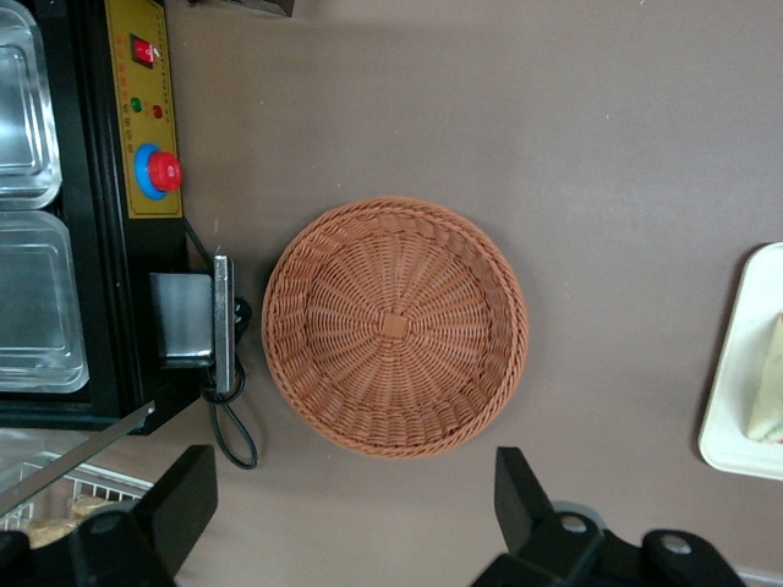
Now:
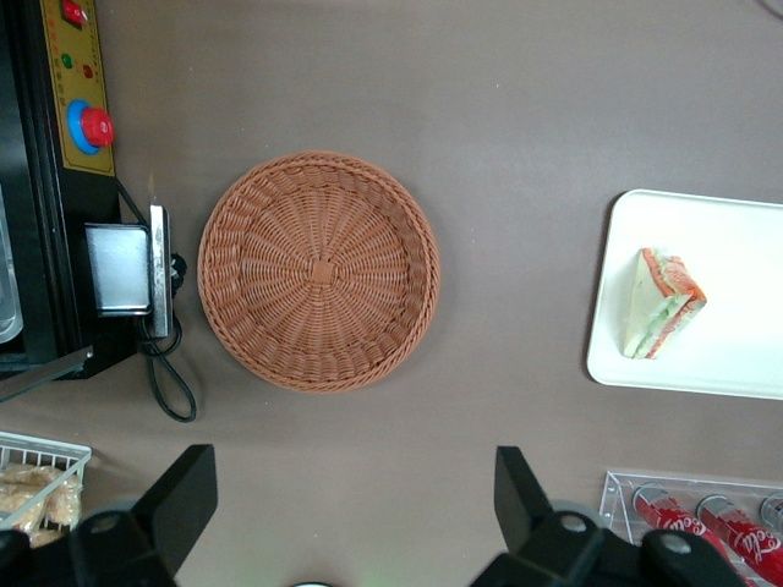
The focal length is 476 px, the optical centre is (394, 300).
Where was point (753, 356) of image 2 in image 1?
out of view
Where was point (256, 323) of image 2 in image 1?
[321, 375]
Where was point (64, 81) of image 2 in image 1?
[132, 126]
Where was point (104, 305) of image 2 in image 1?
[168, 352]
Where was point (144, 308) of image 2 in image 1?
[208, 357]
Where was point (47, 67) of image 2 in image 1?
[115, 116]
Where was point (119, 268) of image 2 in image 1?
[183, 315]
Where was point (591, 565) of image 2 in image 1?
on the gripper
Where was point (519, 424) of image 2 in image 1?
[610, 504]
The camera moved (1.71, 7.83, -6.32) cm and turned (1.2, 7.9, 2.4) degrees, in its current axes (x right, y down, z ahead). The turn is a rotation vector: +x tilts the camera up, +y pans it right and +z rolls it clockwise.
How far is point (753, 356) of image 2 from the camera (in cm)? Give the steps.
Match in image 1: out of view, so can't triangulate
Estimated depth ≈ 65.8 cm
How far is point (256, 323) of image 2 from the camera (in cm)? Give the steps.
Match in image 1: (321, 375)
Lens distortion: small
Corrected for the turn = (321, 375) rotated by (-1.2, -7.9, -2.4) degrees = (255, 392)
Parallax in y = 392 - 323 = 69 px
Pixels from centre = 392 - 300 = 92 px
Depth = (focal length * move down - pixels from centre * move ahead) / parallax = (476 * 7.83 - 92 * (-6.32)) / 69 = (3727.08 - (-581.44)) / 69 = 4308.52 / 69 = 62.4 cm
